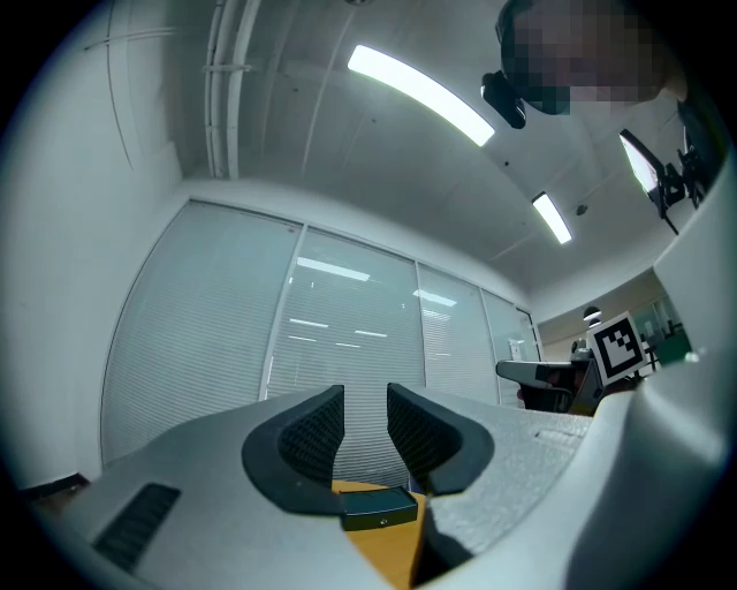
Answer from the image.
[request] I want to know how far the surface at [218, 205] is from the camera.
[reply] 1.1 m.
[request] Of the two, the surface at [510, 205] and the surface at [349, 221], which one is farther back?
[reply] The surface at [510, 205].
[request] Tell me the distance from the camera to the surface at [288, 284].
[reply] 1.1 m.
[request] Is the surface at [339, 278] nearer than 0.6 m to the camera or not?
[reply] Nope.
